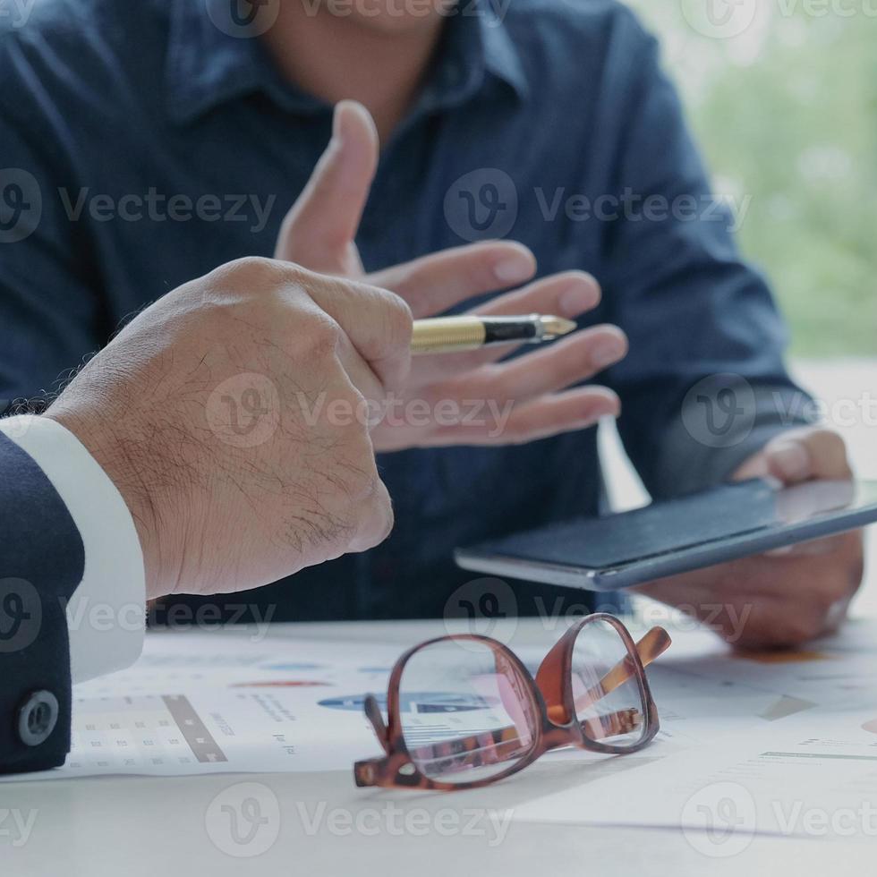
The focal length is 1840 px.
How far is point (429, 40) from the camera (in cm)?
106.8
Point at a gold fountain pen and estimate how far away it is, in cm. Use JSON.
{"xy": [484, 332], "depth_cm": 75.5}
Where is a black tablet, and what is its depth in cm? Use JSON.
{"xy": [699, 532], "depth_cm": 75.3}
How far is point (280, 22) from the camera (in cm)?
104.0
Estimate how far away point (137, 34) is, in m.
1.036
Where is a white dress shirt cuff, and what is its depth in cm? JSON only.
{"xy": [101, 546], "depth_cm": 61.1}
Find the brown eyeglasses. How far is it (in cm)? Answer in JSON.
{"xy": [511, 705], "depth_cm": 62.0}
